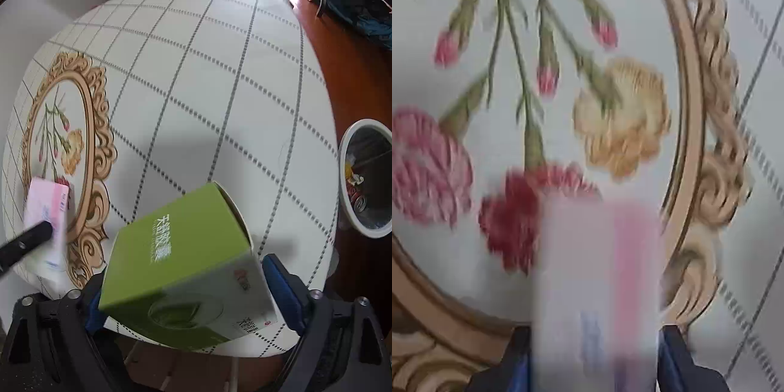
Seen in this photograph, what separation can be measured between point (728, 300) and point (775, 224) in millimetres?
44

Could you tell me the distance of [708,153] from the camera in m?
0.17

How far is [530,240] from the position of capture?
0.463 ft

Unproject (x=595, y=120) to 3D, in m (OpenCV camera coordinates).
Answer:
(0.003, -0.029, 0.152)

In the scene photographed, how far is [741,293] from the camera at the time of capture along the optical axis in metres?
0.17

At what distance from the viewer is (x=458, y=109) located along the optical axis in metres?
0.14

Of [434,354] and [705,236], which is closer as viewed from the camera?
[434,354]

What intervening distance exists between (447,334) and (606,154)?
8.9cm

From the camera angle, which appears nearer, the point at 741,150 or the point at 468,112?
the point at 468,112

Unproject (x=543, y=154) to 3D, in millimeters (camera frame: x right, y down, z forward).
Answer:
(-16, -16, 145)

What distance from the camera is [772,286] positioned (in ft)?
0.56

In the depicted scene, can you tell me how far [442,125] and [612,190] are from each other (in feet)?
0.22

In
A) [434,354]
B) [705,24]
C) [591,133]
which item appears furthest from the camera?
[705,24]

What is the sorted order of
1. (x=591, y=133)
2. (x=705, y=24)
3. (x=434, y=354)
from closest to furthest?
1. (x=434, y=354)
2. (x=591, y=133)
3. (x=705, y=24)

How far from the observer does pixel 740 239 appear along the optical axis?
167 mm

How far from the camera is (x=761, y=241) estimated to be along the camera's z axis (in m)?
0.17

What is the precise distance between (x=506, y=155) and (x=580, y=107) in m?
0.03

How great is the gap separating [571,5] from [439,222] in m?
0.10

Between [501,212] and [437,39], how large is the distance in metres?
0.07

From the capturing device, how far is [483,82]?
0.14m

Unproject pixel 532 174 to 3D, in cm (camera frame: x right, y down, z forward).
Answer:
(-2.0, -0.8, 14.3)

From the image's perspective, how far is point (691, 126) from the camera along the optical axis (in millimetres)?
164

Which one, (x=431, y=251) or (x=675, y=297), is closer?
(x=431, y=251)
